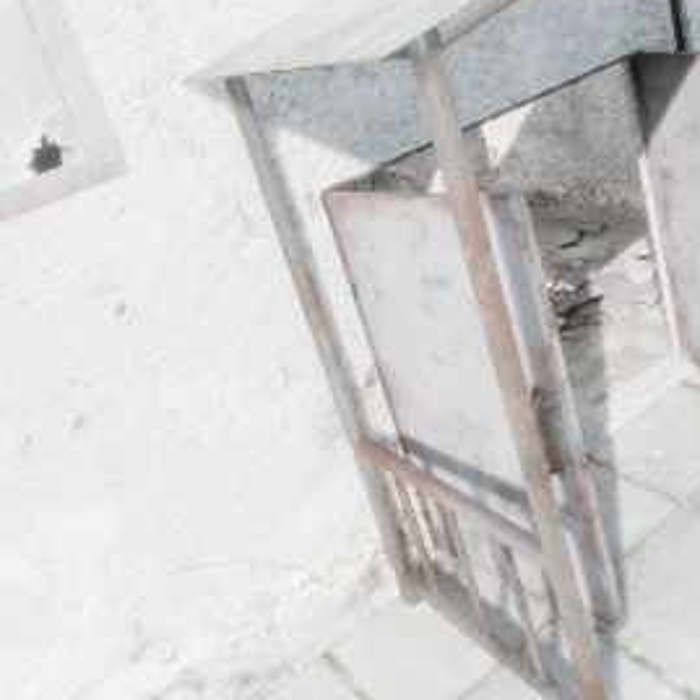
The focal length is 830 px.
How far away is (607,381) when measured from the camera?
230 inches

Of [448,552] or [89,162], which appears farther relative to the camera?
[448,552]

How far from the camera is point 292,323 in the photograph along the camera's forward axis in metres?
4.05

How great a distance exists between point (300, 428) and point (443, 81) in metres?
2.26

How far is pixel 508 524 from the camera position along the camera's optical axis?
11.0 ft

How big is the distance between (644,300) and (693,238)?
153 centimetres

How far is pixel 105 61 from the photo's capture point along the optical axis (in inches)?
131

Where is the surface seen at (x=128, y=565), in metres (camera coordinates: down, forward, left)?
(0.94, 3.92, 0.98)

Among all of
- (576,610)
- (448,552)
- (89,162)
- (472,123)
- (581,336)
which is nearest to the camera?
(576,610)

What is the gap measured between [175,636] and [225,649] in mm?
288

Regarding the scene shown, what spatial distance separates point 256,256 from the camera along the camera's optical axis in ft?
12.7

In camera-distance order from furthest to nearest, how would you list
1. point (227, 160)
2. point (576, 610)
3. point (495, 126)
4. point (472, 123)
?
point (495, 126) > point (472, 123) > point (227, 160) > point (576, 610)

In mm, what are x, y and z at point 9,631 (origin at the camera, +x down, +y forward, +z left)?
(1143, 3713, 1408)

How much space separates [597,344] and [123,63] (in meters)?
4.25

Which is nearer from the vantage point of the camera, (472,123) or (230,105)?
(230,105)

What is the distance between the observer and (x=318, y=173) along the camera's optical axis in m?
3.93

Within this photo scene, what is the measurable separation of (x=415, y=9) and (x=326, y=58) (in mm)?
334

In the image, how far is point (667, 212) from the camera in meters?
5.23

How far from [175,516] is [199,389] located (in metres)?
0.60

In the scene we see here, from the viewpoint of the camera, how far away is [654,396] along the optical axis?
5612mm

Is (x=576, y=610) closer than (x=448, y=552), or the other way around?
(x=576, y=610)

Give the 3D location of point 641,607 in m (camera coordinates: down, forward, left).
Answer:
(1.24, 4.19, -1.45)

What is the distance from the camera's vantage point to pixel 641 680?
3.84 metres
